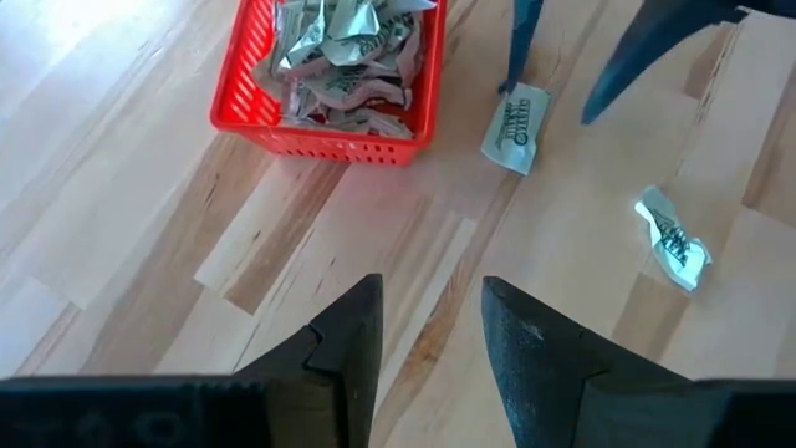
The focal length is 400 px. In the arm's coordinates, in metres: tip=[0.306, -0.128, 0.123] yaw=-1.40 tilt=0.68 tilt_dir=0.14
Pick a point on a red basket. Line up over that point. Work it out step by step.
Red basket: pixel (244, 113)
Going straight down, the gripper lands at: (415, 332)
Gap right in the picture: about -0.095 m
Gap up in the picture: about 0.114 m
Picture right, in the arm's axes = (cos(yaw), sin(yaw)) = (cos(-1.40), sin(-1.40)) = (0.170, -0.985)
Picture up, in the arm's axes = (-sin(yaw), cos(yaw)) = (0.985, 0.170)
Move = gap right * picture right + gap up * picture up = -0.095 * (0.170, -0.985) + 0.114 * (0.985, 0.170) = (0.096, 0.113) m
Target = tip + move = (0.306, -0.128) + (0.096, 0.113) = (0.402, -0.015) m
Distance to move = sqrt(0.096^2 + 0.113^2) = 0.148 m
Lined up to begin with (within 0.02 m)? 0.148 >= 0.02, so no
